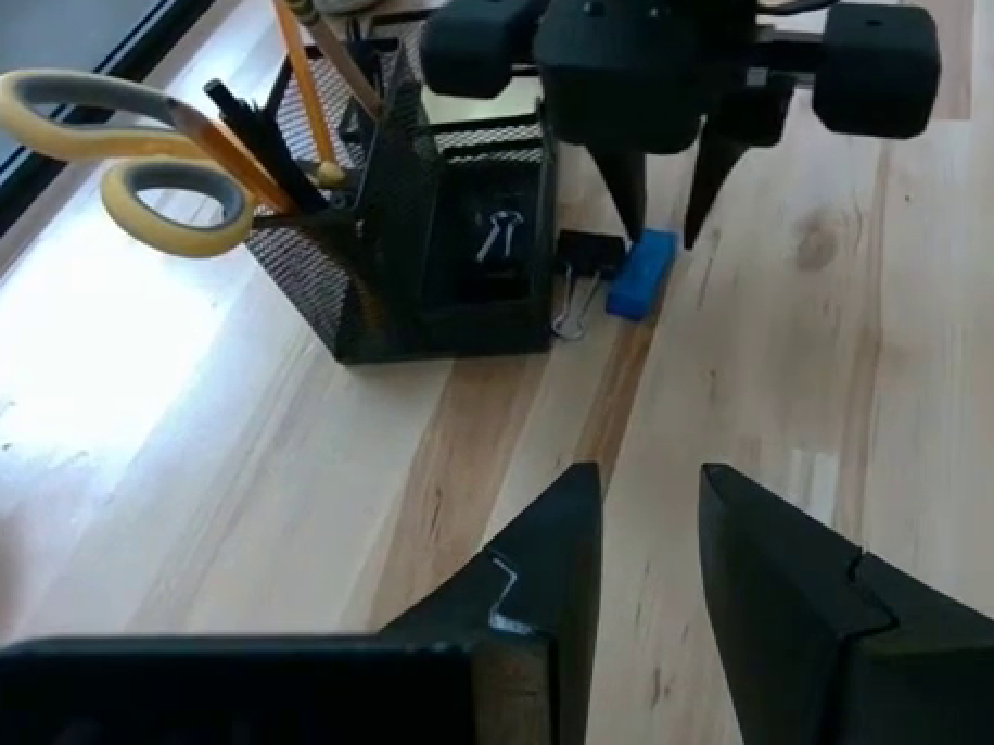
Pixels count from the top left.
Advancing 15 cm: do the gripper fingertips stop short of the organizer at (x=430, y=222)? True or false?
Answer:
true
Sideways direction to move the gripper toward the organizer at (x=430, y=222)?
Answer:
left
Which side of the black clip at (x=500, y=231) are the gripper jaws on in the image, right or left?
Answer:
right
